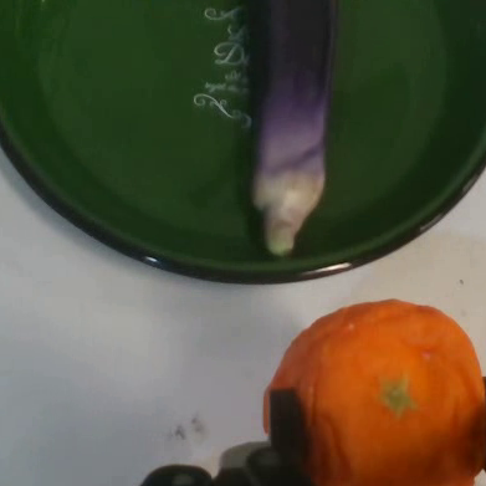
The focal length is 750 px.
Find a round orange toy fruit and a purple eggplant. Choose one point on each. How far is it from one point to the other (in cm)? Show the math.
Round orange toy fruit: pixel (390, 410), depth: about 16.5 cm
Purple eggplant: pixel (291, 111), depth: about 30.0 cm
Gap across the image: about 10.0 cm
Depth gap = 30.0 - 16.5 = 13.5 cm
Straight-line distance = sqrt(gap across the image^2 + depth gap^2) = sqrt(10.0^2 + 13.5^2) = 16.8 cm
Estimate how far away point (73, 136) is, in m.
0.31
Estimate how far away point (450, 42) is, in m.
0.33
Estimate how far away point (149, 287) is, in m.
0.30
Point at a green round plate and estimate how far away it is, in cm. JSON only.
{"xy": [91, 123], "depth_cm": 31.9}
